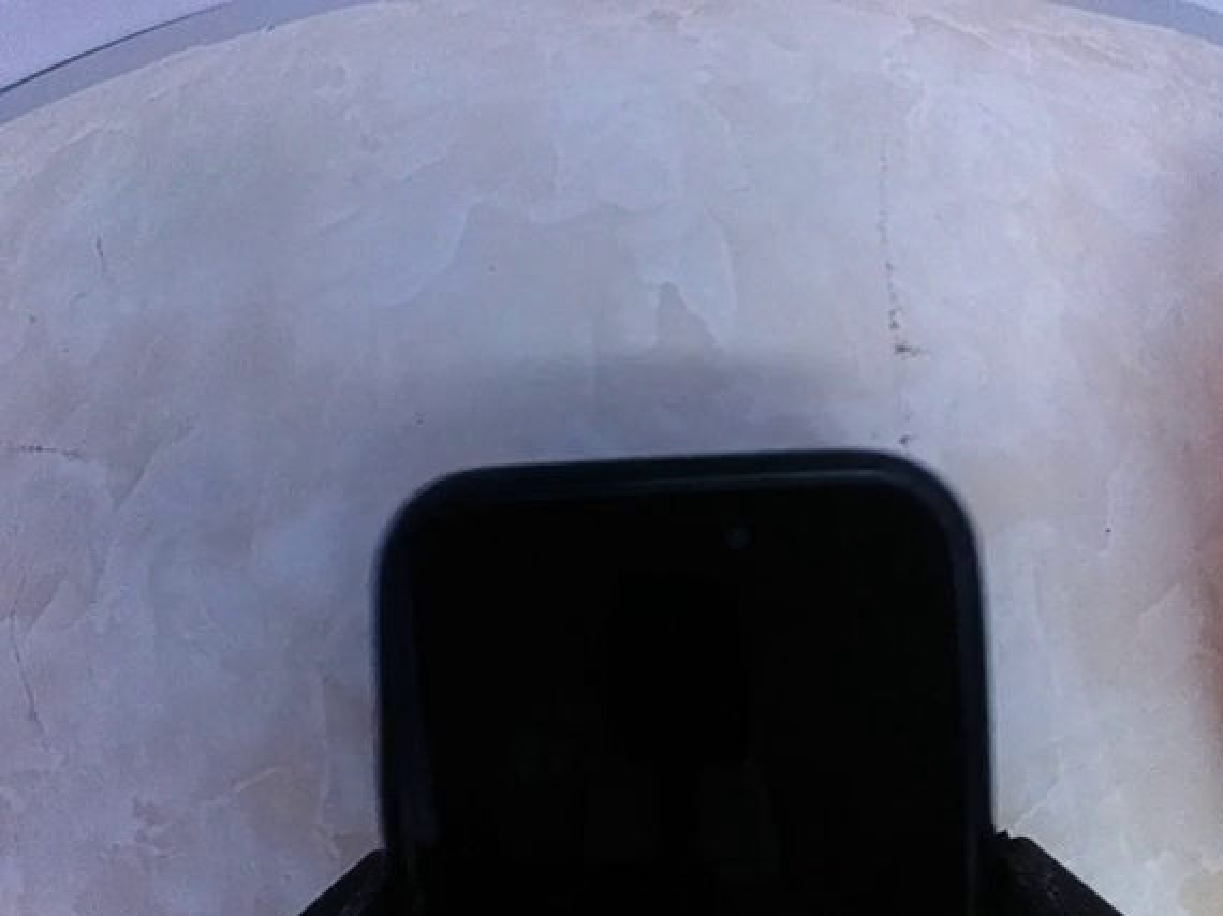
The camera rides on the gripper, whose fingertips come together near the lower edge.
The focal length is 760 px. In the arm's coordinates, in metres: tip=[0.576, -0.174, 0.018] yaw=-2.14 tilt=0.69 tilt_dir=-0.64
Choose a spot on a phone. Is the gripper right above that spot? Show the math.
Phone: at (683, 685)
Spot straight below the gripper: (698, 891)
Offset right in the picture: about -0.002 m
Offset up in the picture: about 0.029 m
Picture right, in the arm's axes = (cos(yaw), sin(yaw)) = (cos(-2.14), sin(-2.14)) = (-0.539, -0.842)
Picture up, in the arm's axes = (-sin(yaw), cos(yaw)) = (0.842, -0.539)
Move = offset right * picture right + offset up * picture up = -0.002 * (-0.539, -0.842) + 0.029 * (0.842, -0.539) = (0.025, -0.014) m
New position = tip + move = (0.576, -0.174) + (0.025, -0.014) = (0.601, -0.188) m
Length of the move = sqrt(0.025^2 + (-0.014)^2) = 0.029 m
Lined up (within 0.02 m)? 0.029 >= 0.02, so no
